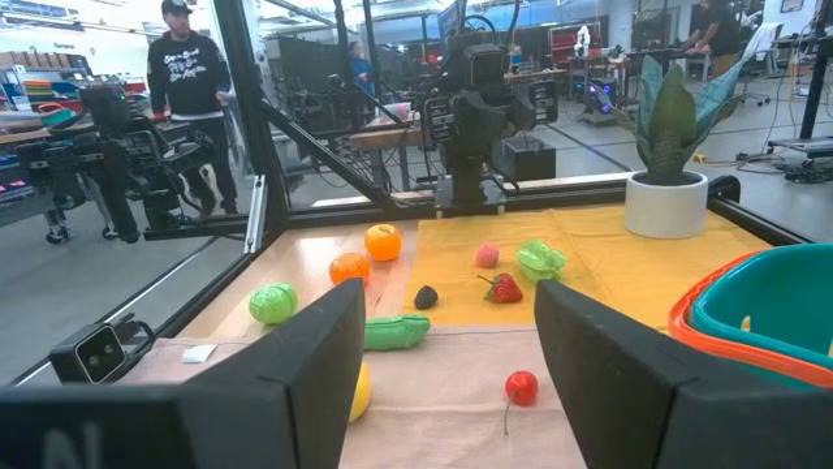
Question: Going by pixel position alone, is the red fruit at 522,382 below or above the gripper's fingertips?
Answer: below

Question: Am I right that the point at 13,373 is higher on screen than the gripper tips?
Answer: no

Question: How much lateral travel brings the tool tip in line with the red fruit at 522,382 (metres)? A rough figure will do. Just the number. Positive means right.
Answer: 0.07

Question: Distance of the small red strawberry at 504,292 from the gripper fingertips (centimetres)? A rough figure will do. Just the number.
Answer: 36

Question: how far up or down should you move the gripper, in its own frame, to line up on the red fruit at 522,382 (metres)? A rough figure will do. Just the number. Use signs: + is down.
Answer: 0.16

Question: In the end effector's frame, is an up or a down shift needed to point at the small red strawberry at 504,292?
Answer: down

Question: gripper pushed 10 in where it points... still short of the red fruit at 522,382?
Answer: no

